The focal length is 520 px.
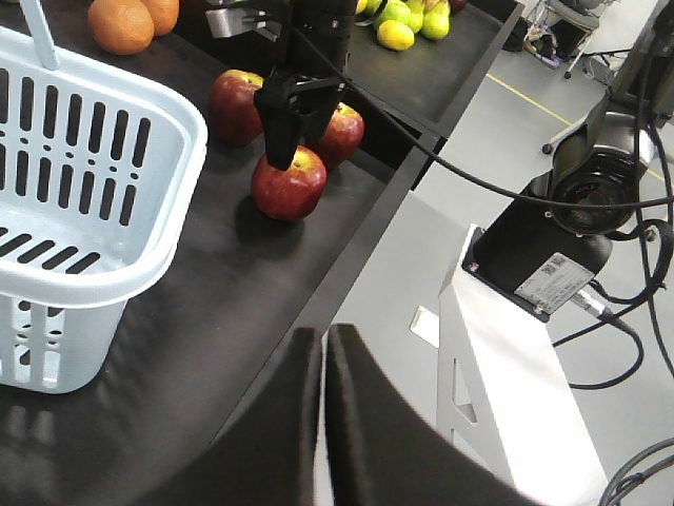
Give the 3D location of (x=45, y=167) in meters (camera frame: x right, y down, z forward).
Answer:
(-0.225, -0.053, 0.420)

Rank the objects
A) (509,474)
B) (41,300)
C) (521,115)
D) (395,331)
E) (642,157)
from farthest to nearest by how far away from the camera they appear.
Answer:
(521,115), (395,331), (642,157), (509,474), (41,300)

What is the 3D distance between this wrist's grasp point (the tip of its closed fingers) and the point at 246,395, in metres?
0.24

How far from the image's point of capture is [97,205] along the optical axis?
0.43 metres

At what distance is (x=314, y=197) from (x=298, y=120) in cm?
11.0

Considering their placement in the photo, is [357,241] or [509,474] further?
[357,241]

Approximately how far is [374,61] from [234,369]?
0.76 metres

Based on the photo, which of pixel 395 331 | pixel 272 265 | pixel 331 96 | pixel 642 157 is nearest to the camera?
pixel 642 157

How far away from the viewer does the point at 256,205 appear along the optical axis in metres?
0.58

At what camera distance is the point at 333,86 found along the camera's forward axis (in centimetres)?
47.2

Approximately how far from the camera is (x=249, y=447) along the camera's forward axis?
71 mm

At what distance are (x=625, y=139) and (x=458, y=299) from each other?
179 mm

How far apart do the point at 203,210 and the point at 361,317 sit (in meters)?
1.01

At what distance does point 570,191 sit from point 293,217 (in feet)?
0.89

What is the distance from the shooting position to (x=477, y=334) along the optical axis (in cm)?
43.5

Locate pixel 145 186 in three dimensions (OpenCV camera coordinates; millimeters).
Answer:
(-146, -38, 419)

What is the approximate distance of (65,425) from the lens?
34.7 centimetres

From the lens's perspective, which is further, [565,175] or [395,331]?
[395,331]

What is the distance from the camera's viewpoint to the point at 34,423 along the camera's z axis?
1.119 ft

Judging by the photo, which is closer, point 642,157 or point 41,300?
point 41,300

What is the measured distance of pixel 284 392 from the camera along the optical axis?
87mm

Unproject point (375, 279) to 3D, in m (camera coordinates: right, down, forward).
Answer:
(0.155, 0.151, 1.666)

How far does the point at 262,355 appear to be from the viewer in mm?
446

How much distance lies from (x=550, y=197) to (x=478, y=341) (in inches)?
5.18

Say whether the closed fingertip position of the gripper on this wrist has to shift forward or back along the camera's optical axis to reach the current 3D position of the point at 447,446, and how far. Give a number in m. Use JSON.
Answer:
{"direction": "back", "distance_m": 0.049}

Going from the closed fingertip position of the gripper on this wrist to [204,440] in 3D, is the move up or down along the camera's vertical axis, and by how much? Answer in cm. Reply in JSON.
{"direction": "down", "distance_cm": 11.9}

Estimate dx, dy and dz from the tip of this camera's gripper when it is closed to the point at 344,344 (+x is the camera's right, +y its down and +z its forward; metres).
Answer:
(0.003, -0.008, -0.015)
